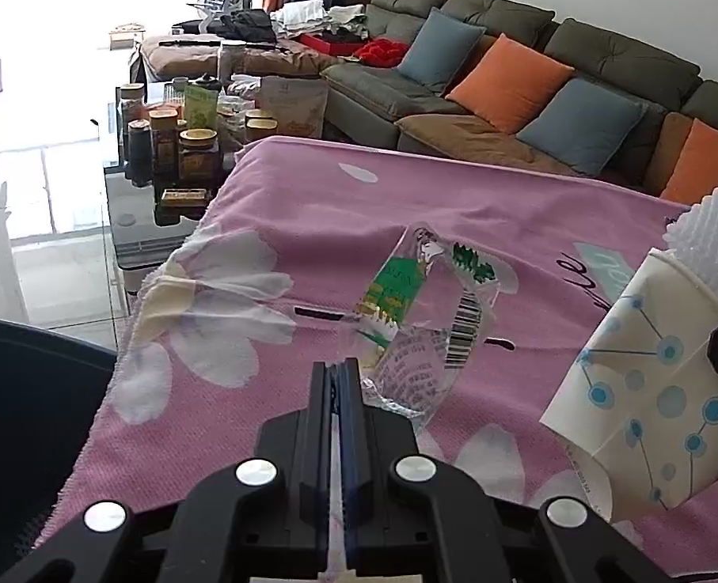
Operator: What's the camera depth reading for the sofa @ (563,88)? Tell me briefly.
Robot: 1.62 m.
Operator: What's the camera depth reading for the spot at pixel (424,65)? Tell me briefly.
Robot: 2.14 m.
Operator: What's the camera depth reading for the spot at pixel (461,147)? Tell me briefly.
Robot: 1.55 m.
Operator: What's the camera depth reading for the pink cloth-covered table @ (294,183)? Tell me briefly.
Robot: 0.36 m.
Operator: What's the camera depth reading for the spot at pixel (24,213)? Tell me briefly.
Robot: 1.56 m.
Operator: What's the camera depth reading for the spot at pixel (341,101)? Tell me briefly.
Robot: 2.13 m.
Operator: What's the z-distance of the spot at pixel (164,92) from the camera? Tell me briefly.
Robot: 1.45 m from the camera.
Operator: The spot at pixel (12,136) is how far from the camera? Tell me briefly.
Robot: About 2.11 m.
